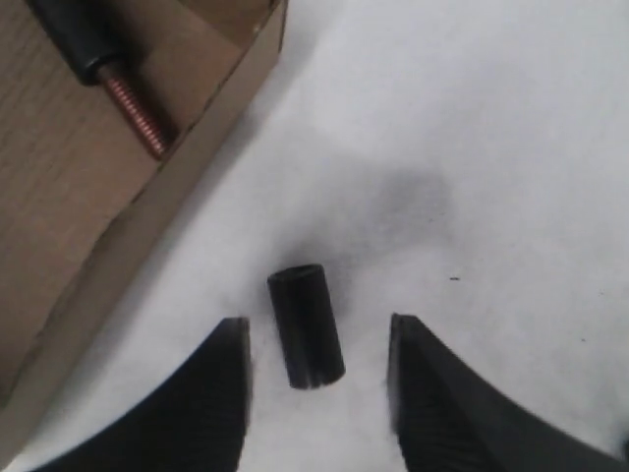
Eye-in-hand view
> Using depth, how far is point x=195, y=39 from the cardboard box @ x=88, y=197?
5.8 cm.
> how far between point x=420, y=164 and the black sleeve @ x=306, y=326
6.5 cm.
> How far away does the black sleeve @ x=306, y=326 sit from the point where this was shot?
14.2 cm.
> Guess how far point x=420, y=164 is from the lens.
16.2 cm.
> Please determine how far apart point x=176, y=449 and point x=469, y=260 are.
12.2 cm.
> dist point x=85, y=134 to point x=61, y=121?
0.8 cm.
